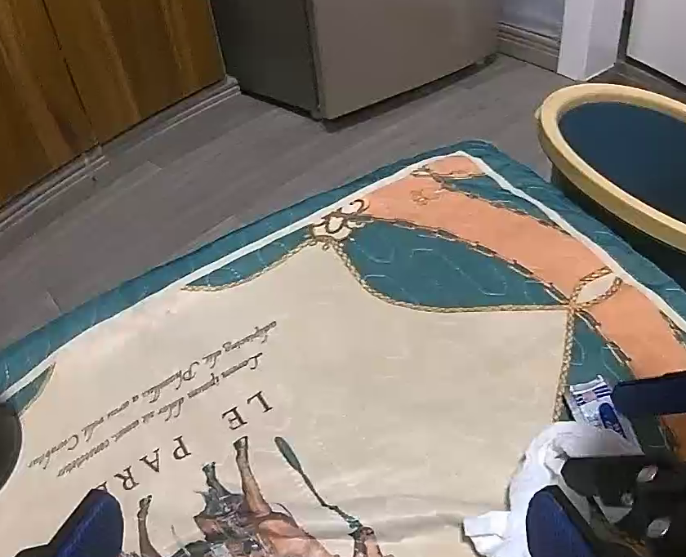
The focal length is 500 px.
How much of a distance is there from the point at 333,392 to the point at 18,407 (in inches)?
7.97

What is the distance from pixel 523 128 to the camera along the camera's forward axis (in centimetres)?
90.3

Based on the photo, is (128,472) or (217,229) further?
(217,229)

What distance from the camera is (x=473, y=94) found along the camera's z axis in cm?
101.2

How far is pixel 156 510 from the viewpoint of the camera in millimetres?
216

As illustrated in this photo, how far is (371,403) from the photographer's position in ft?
0.82

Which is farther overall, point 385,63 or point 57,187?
point 385,63

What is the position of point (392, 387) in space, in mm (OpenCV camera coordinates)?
(26, 56, 258)

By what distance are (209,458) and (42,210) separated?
77.9 cm

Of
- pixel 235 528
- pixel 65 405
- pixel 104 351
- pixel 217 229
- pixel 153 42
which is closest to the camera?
pixel 235 528

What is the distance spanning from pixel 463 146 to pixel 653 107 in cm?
24.0

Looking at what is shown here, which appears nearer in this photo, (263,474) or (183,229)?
(263,474)

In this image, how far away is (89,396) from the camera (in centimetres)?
26.5

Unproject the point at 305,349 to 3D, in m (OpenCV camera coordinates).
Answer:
(-0.021, 0.040, 0.279)

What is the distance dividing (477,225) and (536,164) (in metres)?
0.56

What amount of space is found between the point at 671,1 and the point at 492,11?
1.859 ft

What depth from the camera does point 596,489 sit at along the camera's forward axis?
0.531 feet

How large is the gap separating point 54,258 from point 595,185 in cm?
78.3

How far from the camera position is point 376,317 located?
0.955 feet

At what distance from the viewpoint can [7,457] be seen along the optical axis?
0.759 ft

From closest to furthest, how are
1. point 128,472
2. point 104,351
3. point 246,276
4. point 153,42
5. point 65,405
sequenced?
point 128,472 < point 65,405 < point 104,351 < point 246,276 < point 153,42

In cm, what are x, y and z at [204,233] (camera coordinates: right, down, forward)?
(-20.6, -7.2, 73.8)

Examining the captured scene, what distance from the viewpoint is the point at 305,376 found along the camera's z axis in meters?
0.27
